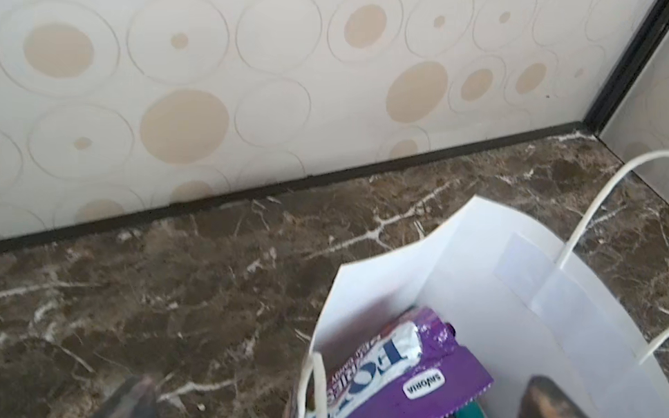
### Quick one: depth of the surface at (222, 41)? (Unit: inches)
19.4 in, roughly.

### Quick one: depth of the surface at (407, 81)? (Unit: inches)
25.6 in, roughly.

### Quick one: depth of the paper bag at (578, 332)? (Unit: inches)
11.7 in, roughly.

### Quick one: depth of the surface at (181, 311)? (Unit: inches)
20.6 in, roughly.

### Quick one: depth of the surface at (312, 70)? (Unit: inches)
22.5 in, roughly.

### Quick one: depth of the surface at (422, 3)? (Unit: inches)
22.1 in, roughly.

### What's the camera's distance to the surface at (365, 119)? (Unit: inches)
Close to 26.5 in.

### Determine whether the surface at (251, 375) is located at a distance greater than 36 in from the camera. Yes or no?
no

